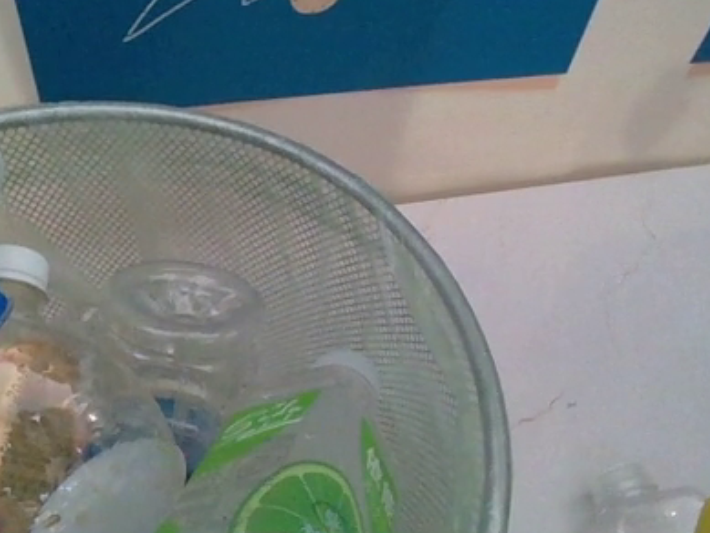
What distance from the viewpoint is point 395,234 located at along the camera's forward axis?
27.6cm

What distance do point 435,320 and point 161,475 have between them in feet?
0.359

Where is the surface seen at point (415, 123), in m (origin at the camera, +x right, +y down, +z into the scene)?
(0.050, -0.119, 0.602)

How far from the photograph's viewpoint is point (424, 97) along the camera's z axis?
0.583 m

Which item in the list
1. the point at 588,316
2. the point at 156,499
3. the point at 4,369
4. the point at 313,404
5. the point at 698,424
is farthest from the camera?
the point at 588,316

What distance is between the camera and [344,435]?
22.2 cm

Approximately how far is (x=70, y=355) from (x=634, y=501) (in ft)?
1.400

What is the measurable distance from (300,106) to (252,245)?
260mm

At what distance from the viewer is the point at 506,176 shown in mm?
691

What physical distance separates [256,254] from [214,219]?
0.024 metres

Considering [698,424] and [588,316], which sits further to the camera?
[588,316]

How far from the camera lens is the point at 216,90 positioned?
1.698ft

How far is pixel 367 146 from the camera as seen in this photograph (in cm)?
60.8

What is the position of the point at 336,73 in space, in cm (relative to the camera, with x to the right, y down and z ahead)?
(-1.4, -14.4, 53.9)

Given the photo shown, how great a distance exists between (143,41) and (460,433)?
1.168ft

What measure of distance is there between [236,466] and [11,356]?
6.9 centimetres

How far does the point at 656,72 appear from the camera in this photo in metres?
0.640

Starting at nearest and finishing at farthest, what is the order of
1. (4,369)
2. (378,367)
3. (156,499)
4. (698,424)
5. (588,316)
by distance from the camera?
(4,369)
(156,499)
(378,367)
(698,424)
(588,316)

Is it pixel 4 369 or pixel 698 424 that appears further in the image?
pixel 698 424

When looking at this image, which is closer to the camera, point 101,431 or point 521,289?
point 101,431

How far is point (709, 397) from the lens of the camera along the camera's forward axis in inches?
22.67

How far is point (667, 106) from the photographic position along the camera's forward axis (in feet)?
2.239

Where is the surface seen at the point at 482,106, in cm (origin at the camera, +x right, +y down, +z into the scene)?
(10.7, -13.5, 61.1)
